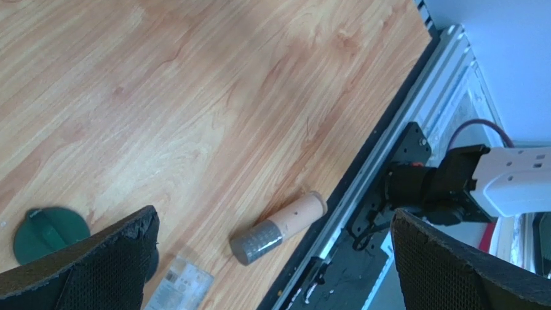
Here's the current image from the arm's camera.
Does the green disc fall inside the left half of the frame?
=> yes
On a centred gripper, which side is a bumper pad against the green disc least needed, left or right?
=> right
